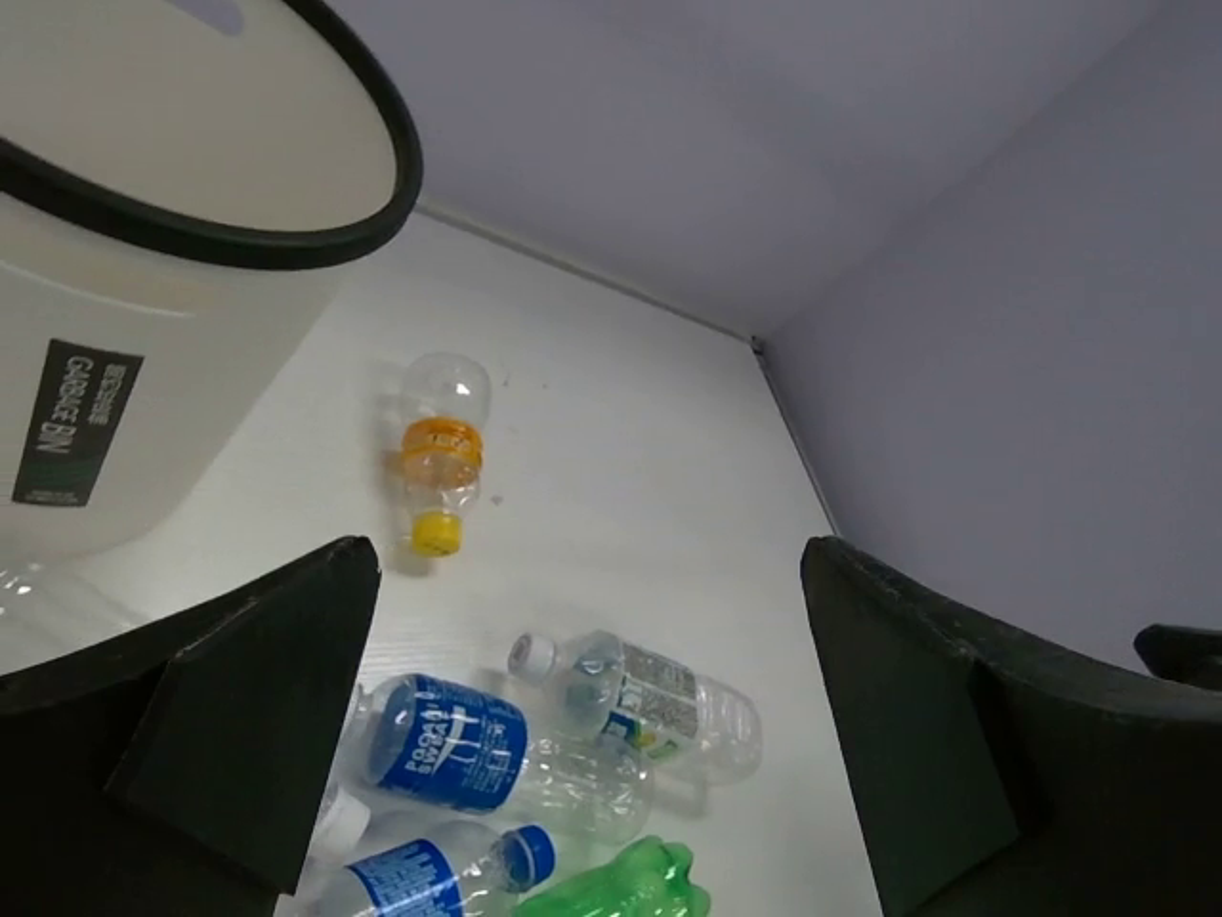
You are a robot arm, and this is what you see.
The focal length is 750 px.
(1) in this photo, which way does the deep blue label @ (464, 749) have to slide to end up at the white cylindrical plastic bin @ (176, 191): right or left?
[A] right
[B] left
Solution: B
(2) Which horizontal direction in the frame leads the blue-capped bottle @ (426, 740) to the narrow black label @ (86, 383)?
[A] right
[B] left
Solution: B
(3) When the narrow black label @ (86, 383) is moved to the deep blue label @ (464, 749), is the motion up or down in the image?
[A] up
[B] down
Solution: B
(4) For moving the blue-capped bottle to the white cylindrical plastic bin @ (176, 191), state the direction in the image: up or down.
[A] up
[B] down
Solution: A
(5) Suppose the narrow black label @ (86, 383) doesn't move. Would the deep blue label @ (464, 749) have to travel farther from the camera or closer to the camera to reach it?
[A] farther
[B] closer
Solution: B
